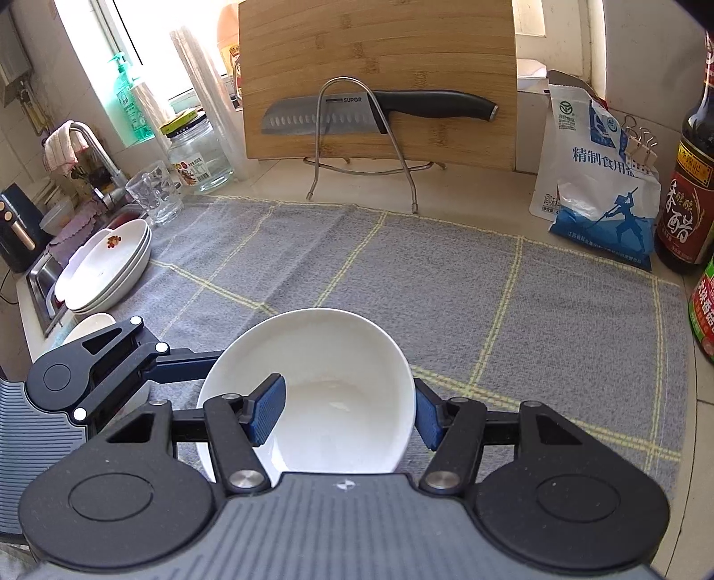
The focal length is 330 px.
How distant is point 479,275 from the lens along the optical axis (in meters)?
0.26

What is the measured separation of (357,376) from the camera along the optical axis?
6.10 inches

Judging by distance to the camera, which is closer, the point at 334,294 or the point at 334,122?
the point at 334,294

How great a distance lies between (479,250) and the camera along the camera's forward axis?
0.915ft

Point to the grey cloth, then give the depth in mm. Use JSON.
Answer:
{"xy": [446, 285], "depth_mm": 264}

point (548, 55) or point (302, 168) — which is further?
point (302, 168)

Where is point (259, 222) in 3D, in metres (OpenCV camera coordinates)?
(-0.107, -0.104, 0.399)

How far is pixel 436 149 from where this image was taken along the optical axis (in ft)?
0.95

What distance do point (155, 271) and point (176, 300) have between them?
0.312ft

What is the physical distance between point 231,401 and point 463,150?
29.3 cm

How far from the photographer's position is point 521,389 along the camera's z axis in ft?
0.64

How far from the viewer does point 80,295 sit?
0.40 metres

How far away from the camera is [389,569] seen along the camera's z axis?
34mm

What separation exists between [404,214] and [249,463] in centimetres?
31.3

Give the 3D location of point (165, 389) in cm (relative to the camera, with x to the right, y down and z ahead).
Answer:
(-16.8, 7.9, 27.2)

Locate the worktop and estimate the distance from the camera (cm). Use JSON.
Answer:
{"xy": [481, 187], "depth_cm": 33.9}

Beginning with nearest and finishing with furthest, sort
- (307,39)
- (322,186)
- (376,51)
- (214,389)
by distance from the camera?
(214,389)
(376,51)
(307,39)
(322,186)

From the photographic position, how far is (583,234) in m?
0.24

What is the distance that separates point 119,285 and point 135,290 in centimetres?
3.0
